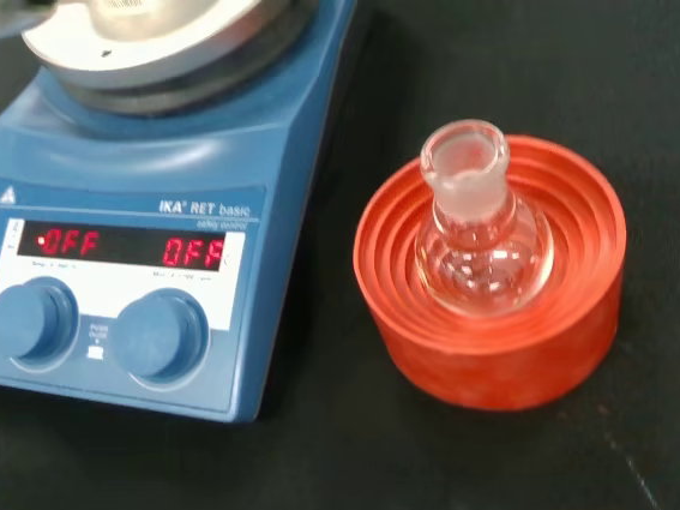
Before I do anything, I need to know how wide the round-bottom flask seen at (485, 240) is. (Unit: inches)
1.7 inches
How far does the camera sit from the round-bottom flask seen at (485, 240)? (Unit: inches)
9.7 inches
